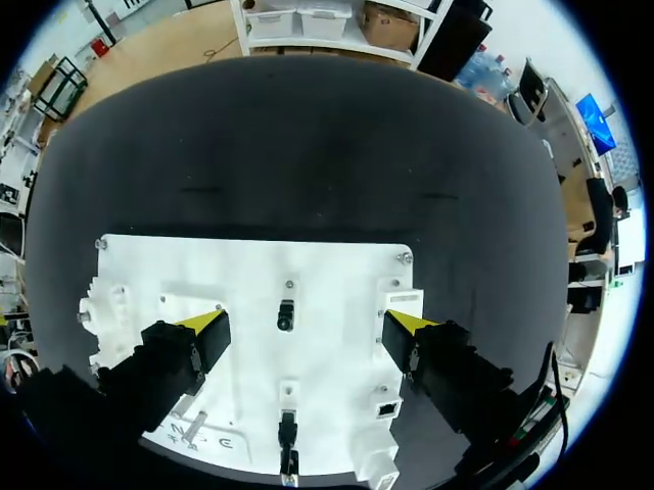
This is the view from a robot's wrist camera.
Of the spot at [260, 363] and the spot at [217, 85], the camera is closer to the spot at [260, 363].
The spot at [292, 100] appears at a camera distance of 17.2 cm.
In camera coordinates, the spot at [227, 233] has a depth of 15.4 cm.
